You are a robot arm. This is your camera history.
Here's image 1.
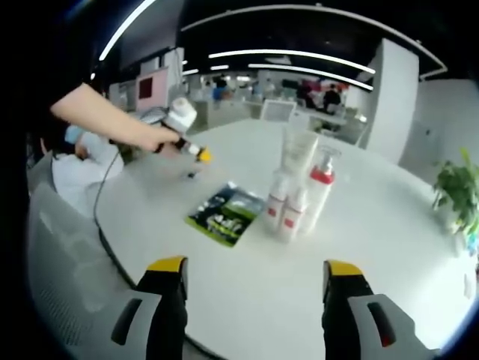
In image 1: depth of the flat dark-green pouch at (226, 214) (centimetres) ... 31.7
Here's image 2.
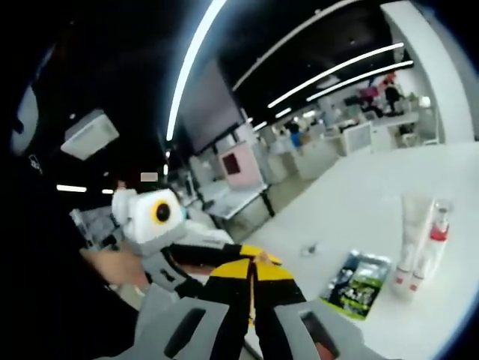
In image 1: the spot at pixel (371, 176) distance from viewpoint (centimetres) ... 53.2
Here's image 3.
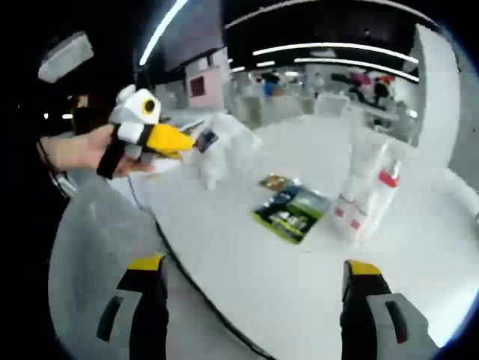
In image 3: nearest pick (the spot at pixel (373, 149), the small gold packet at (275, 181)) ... spot at pixel (373, 149)
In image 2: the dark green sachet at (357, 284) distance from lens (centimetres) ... 21.9
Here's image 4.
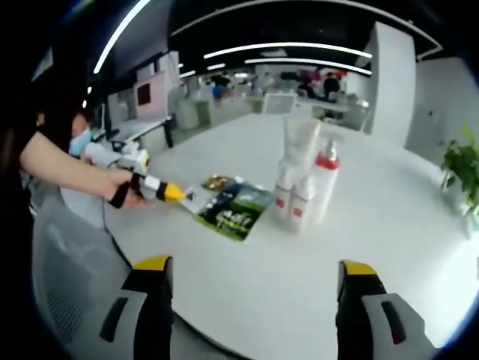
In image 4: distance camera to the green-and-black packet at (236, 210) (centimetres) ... 31.7
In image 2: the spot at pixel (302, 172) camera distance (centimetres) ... 292.5
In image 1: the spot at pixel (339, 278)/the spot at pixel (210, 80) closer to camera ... spot at pixel (339, 278)
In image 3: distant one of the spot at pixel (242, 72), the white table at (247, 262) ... spot at pixel (242, 72)
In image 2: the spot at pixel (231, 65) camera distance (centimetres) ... 244.5
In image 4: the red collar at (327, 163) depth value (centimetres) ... 21.5
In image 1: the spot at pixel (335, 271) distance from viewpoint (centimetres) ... 8.0
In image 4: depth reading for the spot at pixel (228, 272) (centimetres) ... 21.3
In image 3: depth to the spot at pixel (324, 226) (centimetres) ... 27.2
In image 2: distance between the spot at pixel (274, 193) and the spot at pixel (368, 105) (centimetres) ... 322.7
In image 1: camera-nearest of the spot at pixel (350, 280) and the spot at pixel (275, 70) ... spot at pixel (350, 280)
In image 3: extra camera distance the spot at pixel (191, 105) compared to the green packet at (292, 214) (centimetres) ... 51.1
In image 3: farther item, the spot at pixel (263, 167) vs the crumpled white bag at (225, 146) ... spot at pixel (263, 167)
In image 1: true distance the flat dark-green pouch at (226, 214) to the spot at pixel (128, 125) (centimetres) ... 29.0
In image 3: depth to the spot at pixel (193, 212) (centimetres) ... 34.2
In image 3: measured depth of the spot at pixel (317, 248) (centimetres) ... 23.8
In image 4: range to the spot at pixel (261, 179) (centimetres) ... 40.7
